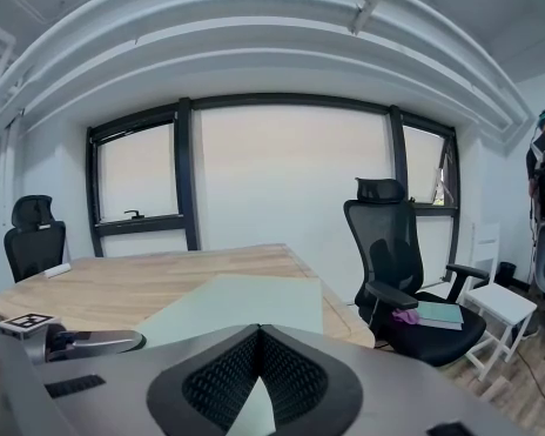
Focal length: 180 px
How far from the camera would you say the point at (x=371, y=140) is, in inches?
48.5 inches.
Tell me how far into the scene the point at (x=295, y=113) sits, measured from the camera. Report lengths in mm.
1162 millimetres.
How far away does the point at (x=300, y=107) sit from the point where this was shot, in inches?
45.8 inches.
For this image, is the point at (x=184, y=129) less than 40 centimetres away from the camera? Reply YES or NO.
NO.
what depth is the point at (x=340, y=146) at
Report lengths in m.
1.210 metres.
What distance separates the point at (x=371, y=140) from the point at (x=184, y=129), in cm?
132.1 centimetres.
